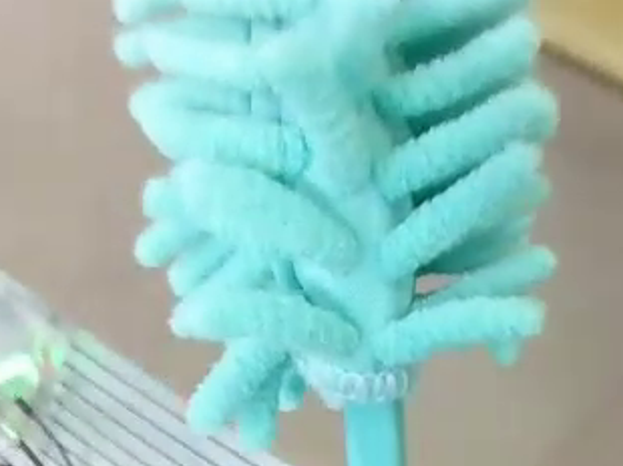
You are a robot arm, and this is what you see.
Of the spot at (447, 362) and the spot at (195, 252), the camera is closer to the spot at (195, 252).
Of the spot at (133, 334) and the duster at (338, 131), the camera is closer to the duster at (338, 131).
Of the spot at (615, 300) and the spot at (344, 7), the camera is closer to the spot at (344, 7).
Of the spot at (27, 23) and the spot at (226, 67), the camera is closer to the spot at (226, 67).
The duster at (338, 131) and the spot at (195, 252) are 1.3 inches apart.
